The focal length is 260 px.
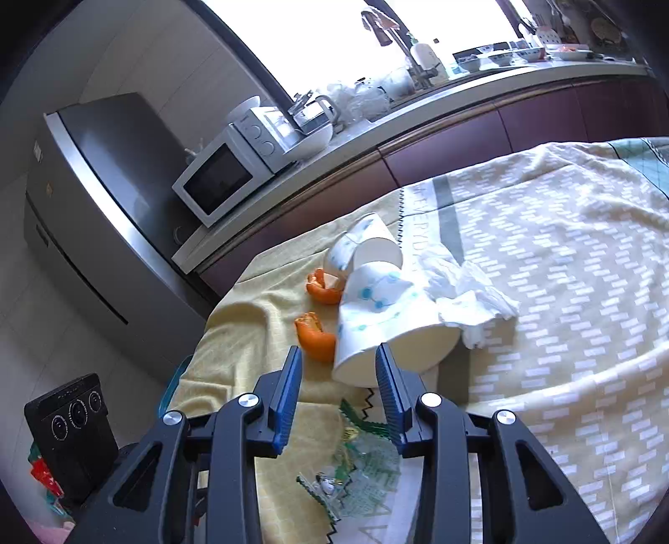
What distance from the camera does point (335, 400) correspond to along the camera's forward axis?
0.19 metres

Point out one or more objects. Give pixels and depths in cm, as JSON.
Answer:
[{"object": "microwave", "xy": [226, 176], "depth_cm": 78.7}]

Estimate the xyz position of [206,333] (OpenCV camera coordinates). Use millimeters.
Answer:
(-240, 80, 428)

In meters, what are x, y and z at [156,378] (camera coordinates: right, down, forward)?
(-1.145, 0.559, 1.268)

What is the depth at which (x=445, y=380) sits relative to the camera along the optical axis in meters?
0.15

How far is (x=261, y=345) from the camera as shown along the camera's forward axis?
30.6 cm

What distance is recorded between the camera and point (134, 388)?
3.700ft

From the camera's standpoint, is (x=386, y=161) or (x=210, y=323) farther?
(x=386, y=161)

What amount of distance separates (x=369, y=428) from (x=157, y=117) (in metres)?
1.54

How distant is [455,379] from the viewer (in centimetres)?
14.7

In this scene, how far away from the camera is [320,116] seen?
2.965 feet

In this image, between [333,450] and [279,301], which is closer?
[333,450]

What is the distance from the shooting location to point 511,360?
131 mm

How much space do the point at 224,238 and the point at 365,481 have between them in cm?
75.1

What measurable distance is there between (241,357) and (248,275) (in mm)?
231

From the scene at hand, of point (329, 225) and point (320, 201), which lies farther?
point (320, 201)

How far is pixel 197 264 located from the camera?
79.0 cm

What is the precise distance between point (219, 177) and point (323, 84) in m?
0.60
